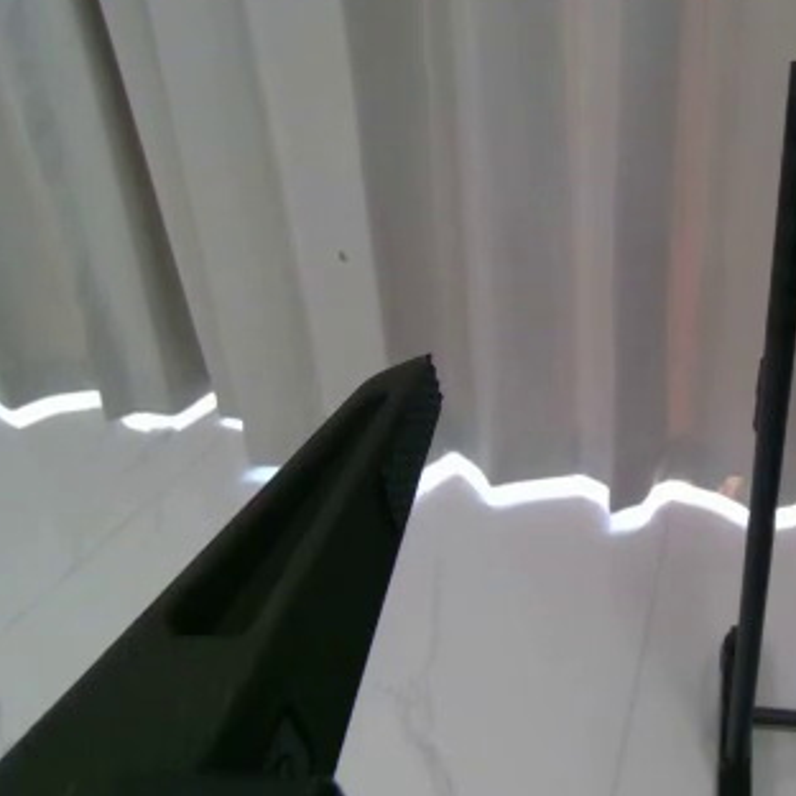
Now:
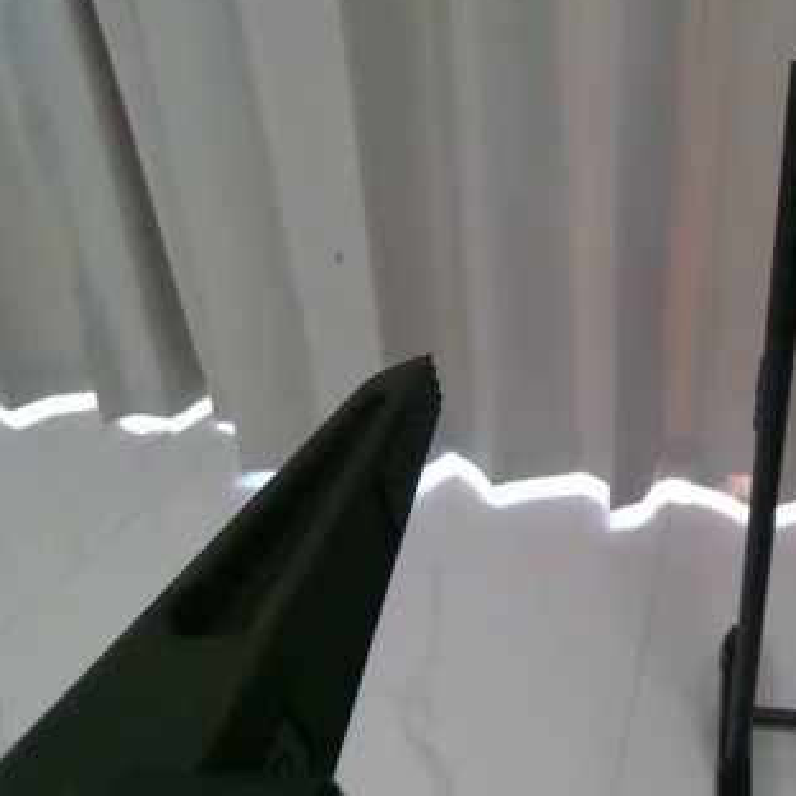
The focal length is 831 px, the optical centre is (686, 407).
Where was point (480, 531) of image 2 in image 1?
[480, 532]
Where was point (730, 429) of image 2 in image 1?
[731, 431]
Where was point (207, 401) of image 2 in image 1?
[212, 398]
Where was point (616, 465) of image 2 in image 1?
[615, 467]
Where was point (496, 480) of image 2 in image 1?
[495, 481]
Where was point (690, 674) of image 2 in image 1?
[690, 675]
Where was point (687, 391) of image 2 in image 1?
[688, 392]
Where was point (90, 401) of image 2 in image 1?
[93, 400]
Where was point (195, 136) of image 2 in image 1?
[197, 136]
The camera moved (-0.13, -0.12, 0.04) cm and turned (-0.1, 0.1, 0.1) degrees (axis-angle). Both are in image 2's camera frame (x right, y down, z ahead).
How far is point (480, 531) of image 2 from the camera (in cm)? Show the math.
Match in image 1: (480, 532)
Lens distortion: small
With the camera's turn undone = (480, 532) rotated by (0.1, -0.1, -0.1) degrees = (479, 531)
Shift in x = 479 − 480 = -1 px, too small to triangulate
Depth by eye ≈ 118.9 cm
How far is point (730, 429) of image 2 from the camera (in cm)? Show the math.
Match in image 1: (731, 431)
Lens distortion: small
With the camera's turn undone = (731, 431) rotated by (0.1, -0.1, -0.1) degrees = (730, 429)
Shift in x = 730 − 730 = 0 px, too small to triangulate
Depth by eye ≈ 131.0 cm
